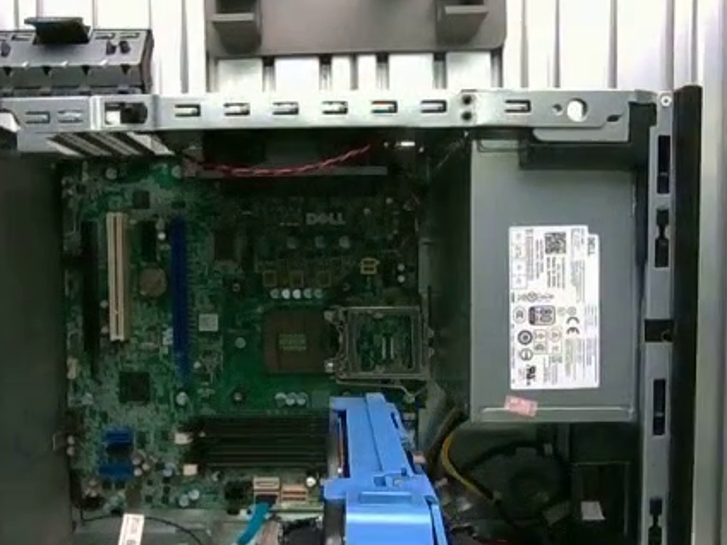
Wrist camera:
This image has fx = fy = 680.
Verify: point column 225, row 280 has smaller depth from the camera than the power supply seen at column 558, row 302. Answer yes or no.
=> no
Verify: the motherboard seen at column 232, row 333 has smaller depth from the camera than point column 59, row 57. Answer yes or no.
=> no
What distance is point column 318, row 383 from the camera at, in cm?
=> It's about 46.2 centimeters away.
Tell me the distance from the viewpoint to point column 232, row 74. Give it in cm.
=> Around 47.6 centimeters.
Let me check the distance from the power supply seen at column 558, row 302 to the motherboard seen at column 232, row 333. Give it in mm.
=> It's about 228 millimeters.
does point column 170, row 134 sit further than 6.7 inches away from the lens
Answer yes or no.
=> yes
